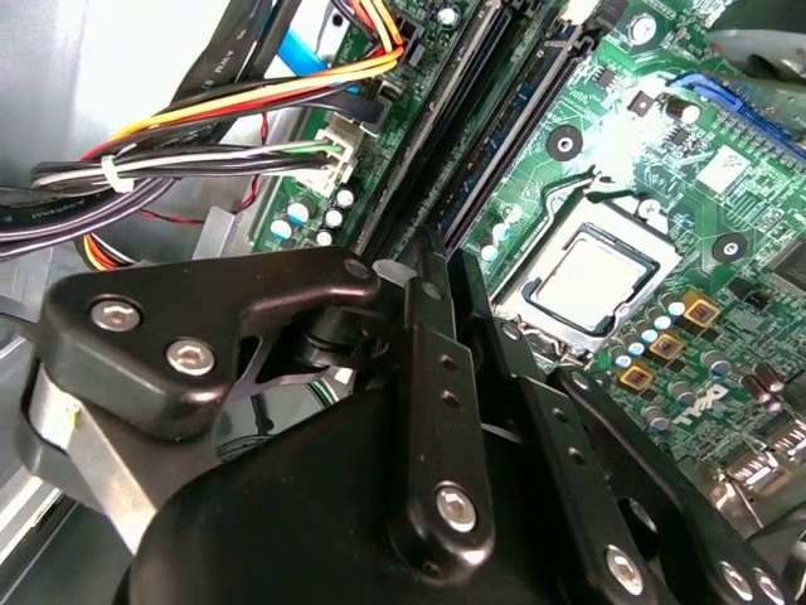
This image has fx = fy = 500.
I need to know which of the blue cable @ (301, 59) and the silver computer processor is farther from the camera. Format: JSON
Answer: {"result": "silver computer processor"}
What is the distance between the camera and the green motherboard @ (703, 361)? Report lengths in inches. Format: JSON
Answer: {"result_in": 8.1}
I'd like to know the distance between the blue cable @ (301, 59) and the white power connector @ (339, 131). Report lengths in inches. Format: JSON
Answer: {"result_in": 1.2}
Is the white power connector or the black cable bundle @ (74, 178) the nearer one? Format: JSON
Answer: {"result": "black cable bundle"}
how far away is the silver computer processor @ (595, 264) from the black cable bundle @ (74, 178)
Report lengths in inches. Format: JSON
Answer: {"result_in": 6.5}
